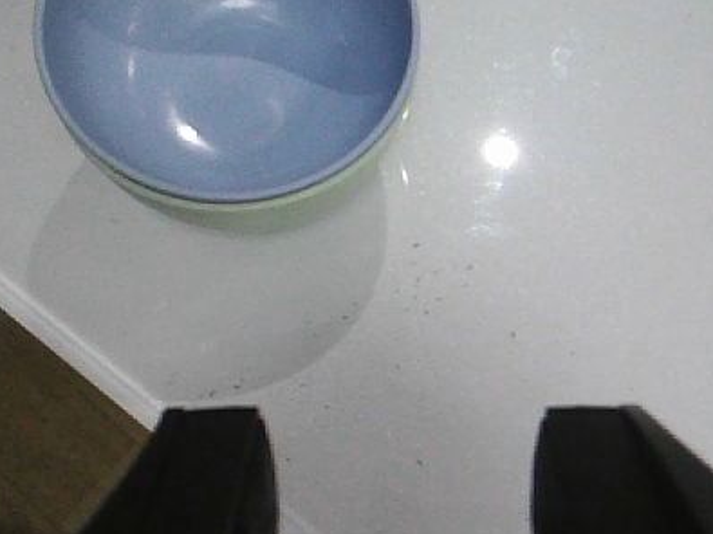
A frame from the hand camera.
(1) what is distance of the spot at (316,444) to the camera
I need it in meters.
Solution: The depth is 0.33 meters.
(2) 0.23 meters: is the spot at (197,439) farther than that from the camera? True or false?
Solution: False
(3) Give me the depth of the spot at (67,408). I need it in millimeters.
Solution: Around 1132 millimeters.
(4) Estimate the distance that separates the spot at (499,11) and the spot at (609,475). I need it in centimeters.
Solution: My estimate is 35 centimeters.
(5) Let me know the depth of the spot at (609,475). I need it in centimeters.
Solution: Roughly 10 centimeters from the viewpoint.
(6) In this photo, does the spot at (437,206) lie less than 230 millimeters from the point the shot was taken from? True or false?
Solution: False
